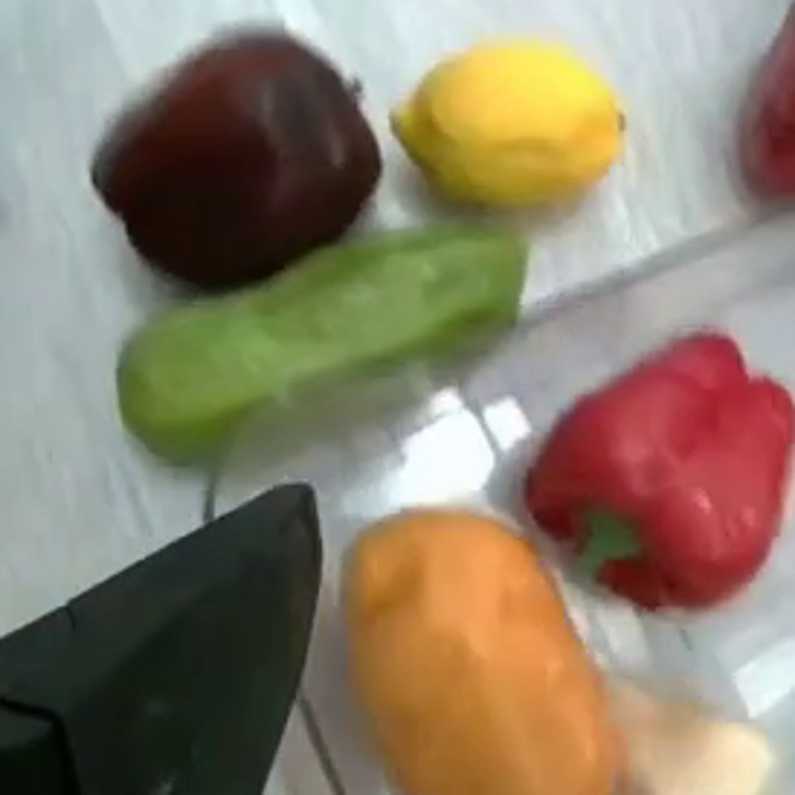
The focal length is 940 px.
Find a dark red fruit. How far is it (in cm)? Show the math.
Pixel: (242, 155)
Edges: (127, 228), (356, 91)
Apparent size = √((356 - 127)² + (228 - 91)²) = 267 px
True size ≈ 7.5 cm
Depth = focal length · true size / apparent size = 940 · 7.5 / 267 = 26.4 cm
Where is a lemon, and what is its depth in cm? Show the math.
Pixel: (503, 120)
Edges: (393, 121), (622, 121)
Apparent size = 622 - 393 = 229 px
True size ≈ 7.2 cm
Depth = focal length · true size / apparent size = 940 · 7.2 / 229 = 29.6 cm
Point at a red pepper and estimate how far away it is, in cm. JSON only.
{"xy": [662, 462], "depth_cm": 24.5}
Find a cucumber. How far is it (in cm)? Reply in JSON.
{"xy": [317, 335], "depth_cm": 25.8}
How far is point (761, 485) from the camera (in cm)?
24.4
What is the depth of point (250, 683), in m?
0.086
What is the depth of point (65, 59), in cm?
30.3
